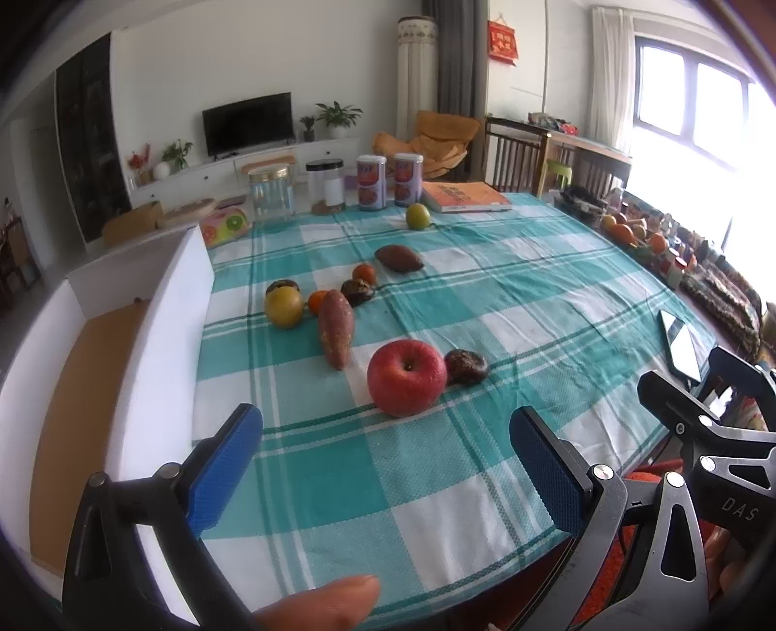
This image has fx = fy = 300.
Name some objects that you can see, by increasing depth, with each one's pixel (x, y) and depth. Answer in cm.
1. red apple: [405, 377], 23.4 cm
2. sweet potato: [336, 322], 31.1 cm
3. yellow-green round fruit: [284, 306], 32.7 cm
4. small orange fruit: [315, 300], 35.7 cm
5. small orange fruit: [366, 272], 39.9 cm
6. sweet potato: [398, 258], 42.7 cm
7. yellow-green round fruit: [417, 217], 54.3 cm
8. clear plastic jar: [271, 191], 54.4 cm
9. purple canister: [371, 169], 57.5 cm
10. clear plastic jar: [326, 182], 58.5 cm
11. purple canister: [408, 167], 59.8 cm
12. orange book: [472, 196], 66.4 cm
13. green potted plant: [175, 154], 198.3 cm
14. black television: [228, 128], 207.6 cm
15. green potted plant: [308, 122], 230.4 cm
16. green potted plant: [337, 118], 233.8 cm

